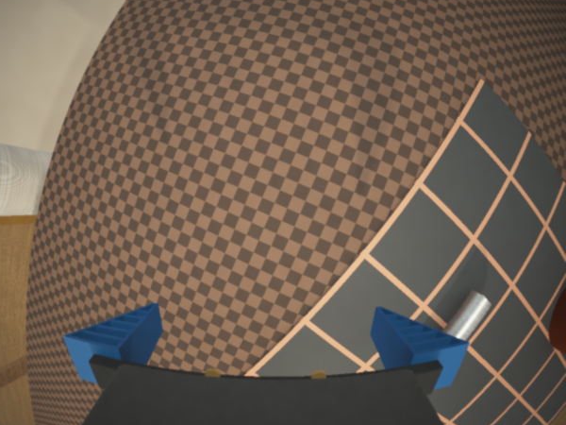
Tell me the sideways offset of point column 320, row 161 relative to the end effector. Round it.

Right by 3 centimeters.

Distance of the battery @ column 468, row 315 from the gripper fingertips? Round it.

Roughly 13 centimeters.

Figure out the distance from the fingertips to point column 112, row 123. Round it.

Roughly 19 centimeters.

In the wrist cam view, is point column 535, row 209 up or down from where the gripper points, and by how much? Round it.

Up by 5 centimeters.

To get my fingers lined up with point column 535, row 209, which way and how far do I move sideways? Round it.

Right by 20 centimeters.

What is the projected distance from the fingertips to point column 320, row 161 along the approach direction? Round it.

Roughly 6 centimeters.

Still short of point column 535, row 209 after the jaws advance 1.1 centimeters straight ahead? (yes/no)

Yes.

